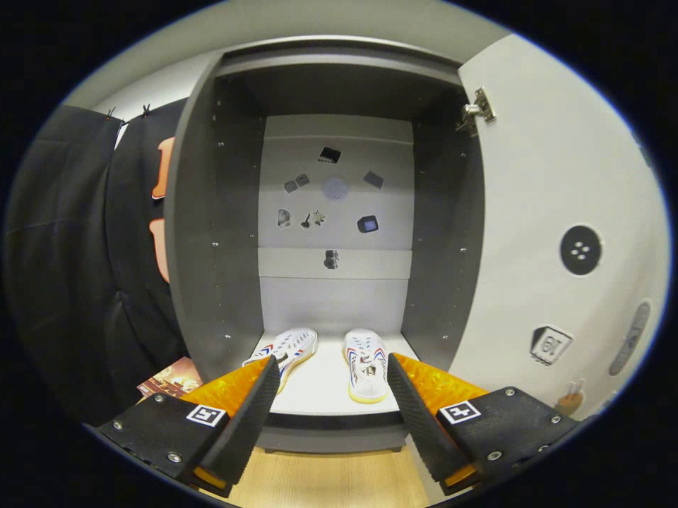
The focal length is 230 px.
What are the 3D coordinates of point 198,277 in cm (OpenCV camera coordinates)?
(-16.7, 3.1, 23.7)

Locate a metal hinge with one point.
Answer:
(477, 109)

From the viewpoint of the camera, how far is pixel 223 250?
0.312 m

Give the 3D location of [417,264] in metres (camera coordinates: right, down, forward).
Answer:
(0.167, 0.024, 0.471)

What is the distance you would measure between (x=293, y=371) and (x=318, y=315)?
18.0 centimetres

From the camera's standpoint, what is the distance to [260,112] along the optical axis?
39.3cm

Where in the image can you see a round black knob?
[580, 250]

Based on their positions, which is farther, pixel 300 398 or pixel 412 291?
pixel 412 291

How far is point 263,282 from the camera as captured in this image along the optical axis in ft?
1.633

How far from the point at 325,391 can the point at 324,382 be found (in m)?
0.027

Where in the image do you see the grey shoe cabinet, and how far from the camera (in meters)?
(216, 233), 0.286 meters

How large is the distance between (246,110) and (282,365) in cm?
51.0

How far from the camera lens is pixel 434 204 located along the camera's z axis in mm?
389

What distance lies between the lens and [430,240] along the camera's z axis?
0.409 meters

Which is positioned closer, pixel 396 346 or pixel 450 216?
pixel 450 216

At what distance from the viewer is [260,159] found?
45.7 cm

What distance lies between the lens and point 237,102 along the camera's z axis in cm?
27.3

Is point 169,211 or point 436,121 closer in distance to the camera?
point 169,211

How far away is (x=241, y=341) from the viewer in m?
0.356

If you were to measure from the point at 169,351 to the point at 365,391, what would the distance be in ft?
3.147
